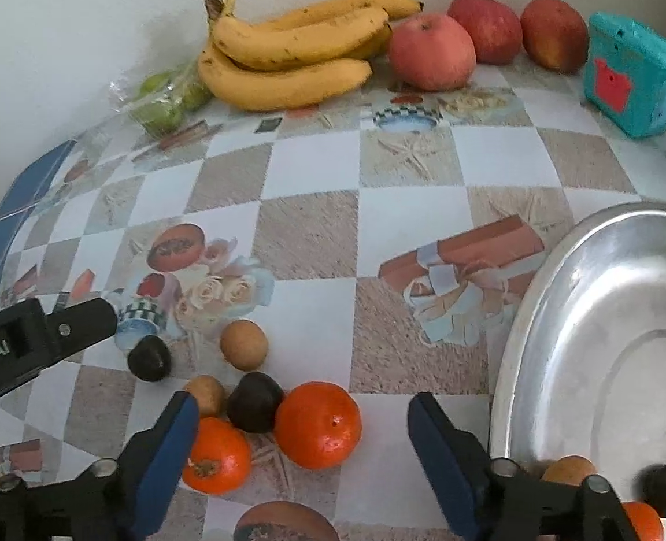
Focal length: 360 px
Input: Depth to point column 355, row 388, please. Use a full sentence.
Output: The estimated depth of point column 355, row 388 from the camera is 160 millimetres.
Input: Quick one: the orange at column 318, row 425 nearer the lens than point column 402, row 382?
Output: Yes
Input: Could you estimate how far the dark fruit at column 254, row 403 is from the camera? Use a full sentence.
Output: The range from the camera to the dark fruit at column 254, row 403 is 145 millimetres.
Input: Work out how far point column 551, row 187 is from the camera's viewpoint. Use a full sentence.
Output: Point column 551, row 187 has a depth from the camera of 189 millimetres.
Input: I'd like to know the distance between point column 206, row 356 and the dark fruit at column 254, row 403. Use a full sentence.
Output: A straight line from point column 206, row 356 to the dark fruit at column 254, row 403 would be 56 millimetres long.
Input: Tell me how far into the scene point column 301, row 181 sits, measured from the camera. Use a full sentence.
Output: Point column 301, row 181 lies at roughly 234 millimetres from the camera.
